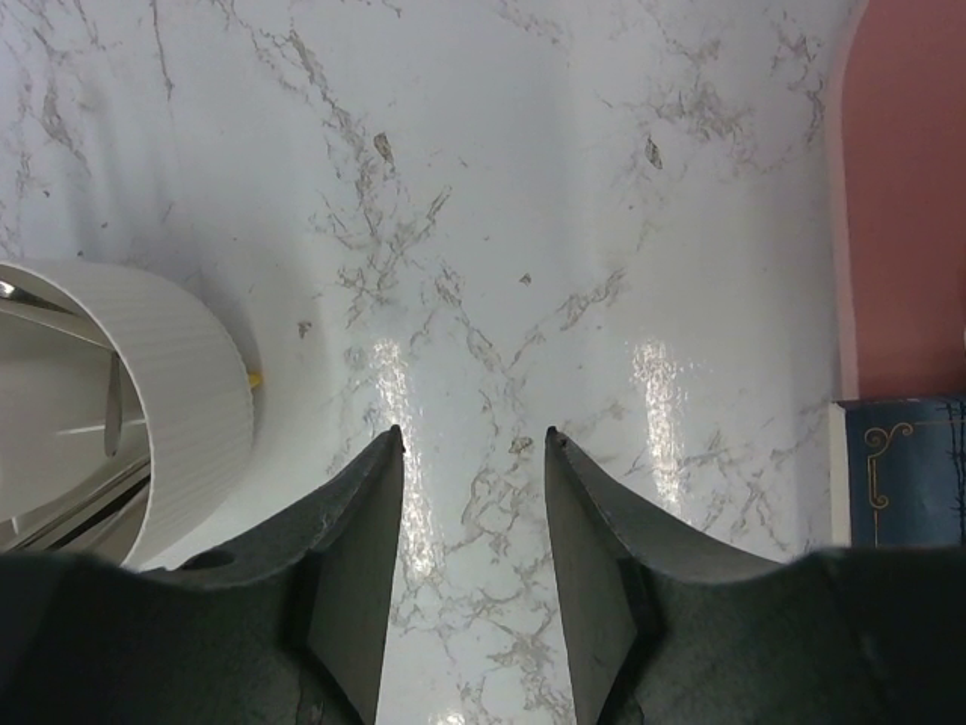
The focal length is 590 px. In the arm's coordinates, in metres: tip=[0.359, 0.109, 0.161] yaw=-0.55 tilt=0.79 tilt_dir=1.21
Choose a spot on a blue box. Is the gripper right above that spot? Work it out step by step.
Blue box: at (906, 473)
Where the gripper would land: (531, 379)
Offset right in the picture ~ 0.149 m
Offset up in the picture ~ -0.029 m
Picture right, in the arm's axes = (cos(yaw), sin(yaw)) = (cos(-0.55), sin(-0.55)) = (0.853, -0.523)
Picture up, in the arm's axes = (-sin(yaw), cos(yaw)) = (0.523, 0.853)
Move = offset right * picture right + offset up * picture up = 0.149 * (0.853, -0.523) + (-0.029) * (0.523, 0.853) = (0.112, -0.103) m
Target = tip + move = (0.359, 0.109) + (0.112, -0.103) = (0.471, 0.006) m
Distance to move = sqrt(0.112**2 + (-0.103)**2) = 0.152 m
Lined up (within 0.02 m)? 0.152 >= 0.02, so no
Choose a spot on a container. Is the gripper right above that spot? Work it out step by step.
Container: at (144, 385)
Where the gripper would land: (531, 379)
Offset right in the picture ~ -0.137 m
Offset up in the picture ~ 0.007 m
Picture right, in the arm's axes = (cos(yaw), sin(yaw)) = (cos(-0.55), sin(-0.55)) = (0.853, -0.523)
Picture up, in the arm's axes = (-sin(yaw), cos(yaw)) = (0.523, 0.853)
Move = offset right * picture right + offset up * picture up = -0.137 * (0.853, -0.523) + 0.007 * (0.523, 0.853) = (-0.113, 0.078) m
Target = tip + move = (0.359, 0.109) + (-0.113, 0.078) = (0.246, 0.187) m
Distance to move = sqrt((-0.113)**2 + 0.078**2) = 0.137 m
Lined up (within 0.02 m)? 0.137 >= 0.02, so no
